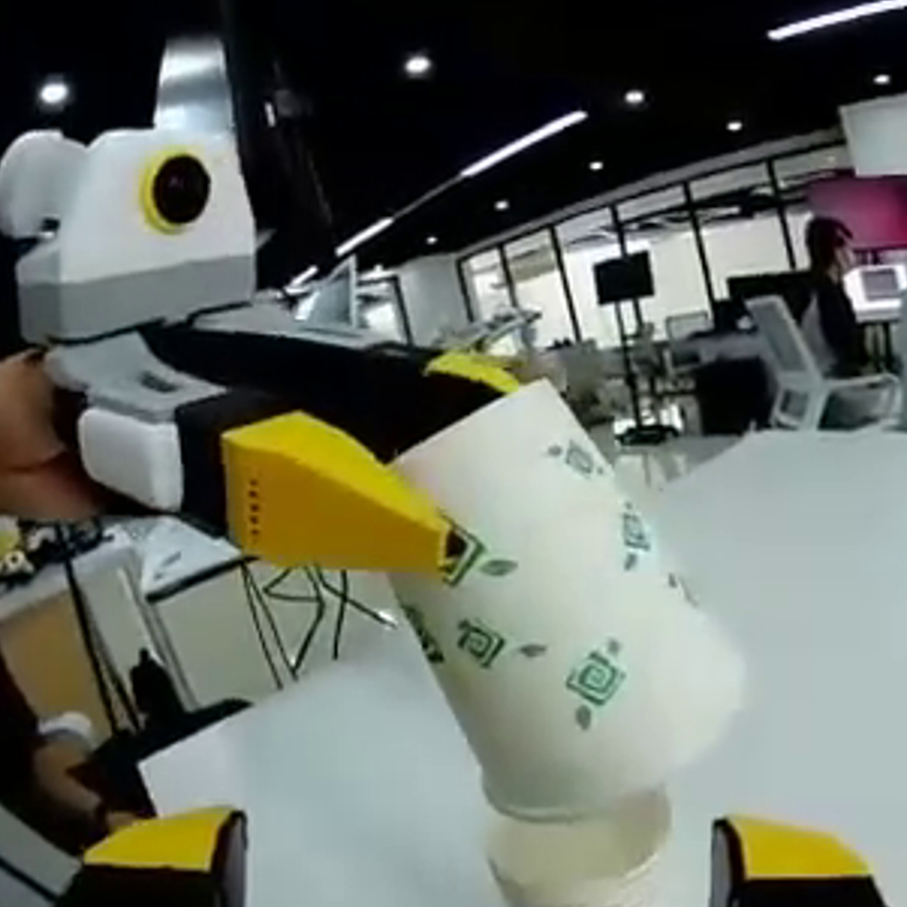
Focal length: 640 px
Measured across, the white paper cup at (586, 676) comes to 5.6 centimetres.
The white paper cup at (586, 676) appears at a camera distance of 12.3 centimetres.
